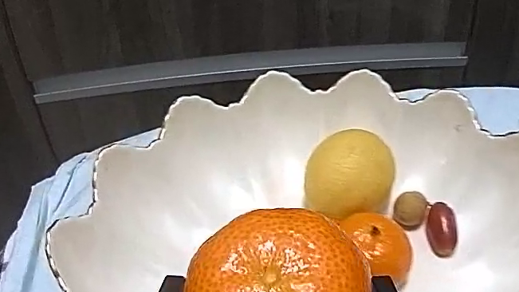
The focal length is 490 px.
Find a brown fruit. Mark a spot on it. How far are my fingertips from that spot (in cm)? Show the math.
Where the fingertips would meet: at (276, 291), depth ~ 13.1 cm
Brown fruit: at (439, 227), depth ~ 28.5 cm
Ahead = object depth - fingertip depth = 28.5 - 13.1 = 15.4 cm
Right of the fingertips ~ 9.9 cm
Down from the fingertips ~ 0.4 cm
Total distance = sqrt(ahead**2 + right**2 + down**2) = sqrt(15.4**2 + 9.9**2 + 0.4**2) = 18.3 cm
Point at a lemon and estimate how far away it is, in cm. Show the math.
Location: (351, 170)
Edges: (305, 173), (395, 173)
Apparent size = 395 - 305 = 90 px
Actual size ~ 5.4 cm
Depth = focal length * actual size / apparent size = 490 * 5.4 / 90 = 29.4 cm
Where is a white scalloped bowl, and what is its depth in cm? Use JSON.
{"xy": [218, 163], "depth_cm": 31.0}
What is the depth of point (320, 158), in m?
0.287
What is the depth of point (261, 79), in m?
0.322
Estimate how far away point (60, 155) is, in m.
0.657
